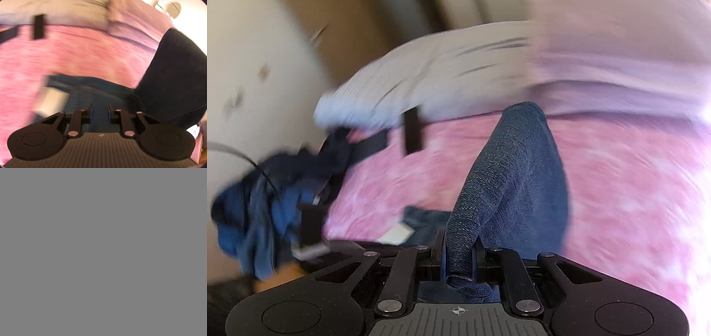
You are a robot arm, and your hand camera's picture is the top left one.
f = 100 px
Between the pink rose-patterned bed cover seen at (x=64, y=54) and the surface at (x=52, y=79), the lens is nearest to the surface at (x=52, y=79).
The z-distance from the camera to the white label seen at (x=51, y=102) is 219mm.
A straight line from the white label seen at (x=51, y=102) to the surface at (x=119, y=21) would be 491mm long.
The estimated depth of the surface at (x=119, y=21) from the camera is 430mm.
